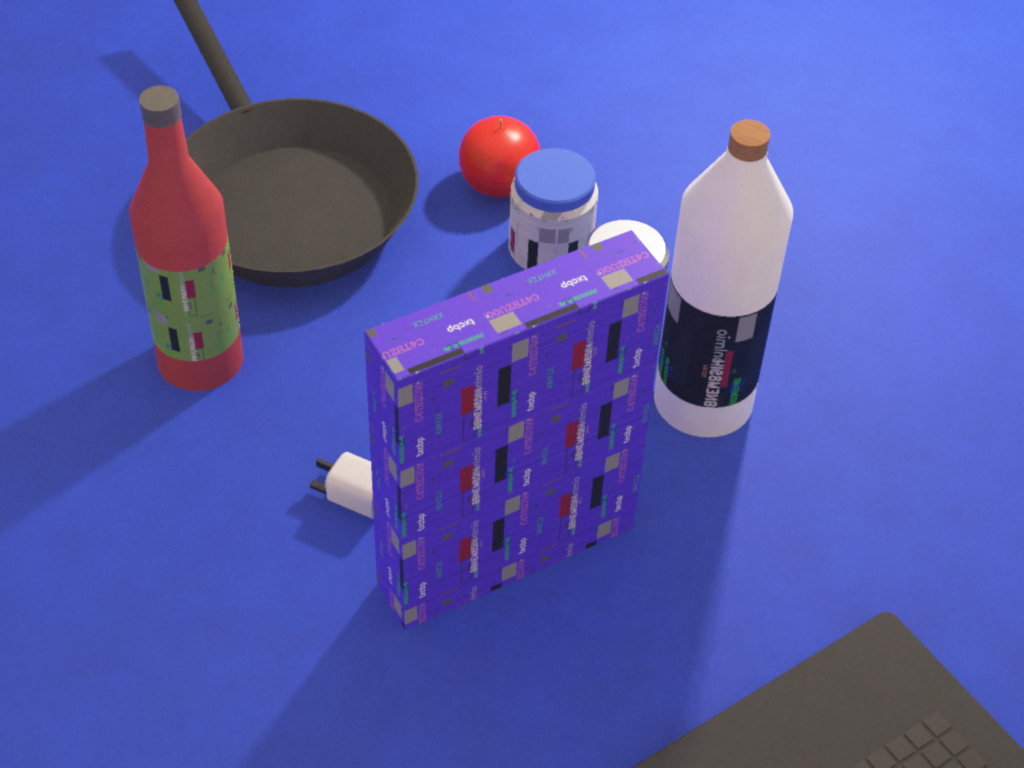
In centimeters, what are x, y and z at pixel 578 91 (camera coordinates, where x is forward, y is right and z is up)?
(181.9, 6.9, 30.4)

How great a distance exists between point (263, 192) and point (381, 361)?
0.576 meters

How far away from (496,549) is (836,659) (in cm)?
27.9

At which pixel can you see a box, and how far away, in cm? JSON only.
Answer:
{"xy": [511, 424], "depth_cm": 125.9}

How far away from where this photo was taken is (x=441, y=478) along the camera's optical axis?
126.2 cm

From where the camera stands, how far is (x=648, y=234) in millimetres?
1528

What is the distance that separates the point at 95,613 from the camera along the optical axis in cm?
138.8

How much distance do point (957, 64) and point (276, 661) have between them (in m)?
0.998

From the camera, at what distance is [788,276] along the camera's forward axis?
5.425 feet

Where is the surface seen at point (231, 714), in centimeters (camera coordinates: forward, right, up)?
(133.3, -21.4, -25.2)

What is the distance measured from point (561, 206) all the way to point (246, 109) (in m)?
0.356

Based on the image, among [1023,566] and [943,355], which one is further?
[943,355]

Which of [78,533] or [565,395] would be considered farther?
[78,533]

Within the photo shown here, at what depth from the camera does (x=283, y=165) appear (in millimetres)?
1726

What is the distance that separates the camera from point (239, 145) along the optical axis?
1.725 m

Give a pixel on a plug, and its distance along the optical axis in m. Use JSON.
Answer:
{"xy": [347, 483], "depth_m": 1.437}

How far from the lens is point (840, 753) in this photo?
4.310 feet

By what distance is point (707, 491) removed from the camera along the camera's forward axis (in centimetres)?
148.5

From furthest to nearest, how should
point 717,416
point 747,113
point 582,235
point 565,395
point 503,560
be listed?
point 747,113 → point 582,235 → point 717,416 → point 503,560 → point 565,395
